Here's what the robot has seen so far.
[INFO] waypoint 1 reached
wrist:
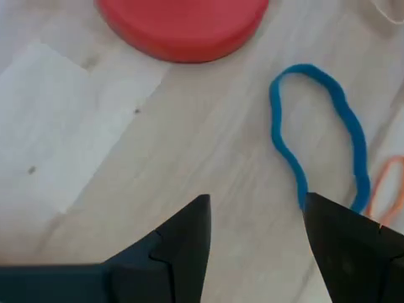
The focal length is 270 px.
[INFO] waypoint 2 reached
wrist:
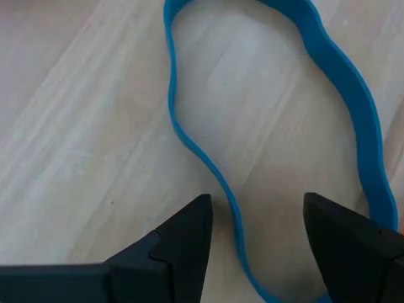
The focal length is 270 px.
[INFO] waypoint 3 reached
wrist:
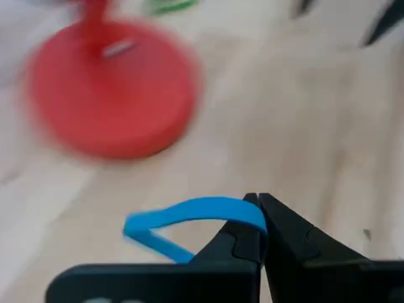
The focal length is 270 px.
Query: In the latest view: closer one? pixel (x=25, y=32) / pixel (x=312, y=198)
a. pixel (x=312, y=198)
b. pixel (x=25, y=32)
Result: a
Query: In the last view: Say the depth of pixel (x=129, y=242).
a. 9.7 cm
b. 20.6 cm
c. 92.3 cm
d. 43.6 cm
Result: b
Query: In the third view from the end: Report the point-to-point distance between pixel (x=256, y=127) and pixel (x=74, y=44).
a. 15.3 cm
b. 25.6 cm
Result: a
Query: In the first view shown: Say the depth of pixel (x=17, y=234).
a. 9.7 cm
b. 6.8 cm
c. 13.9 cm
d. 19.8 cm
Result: d
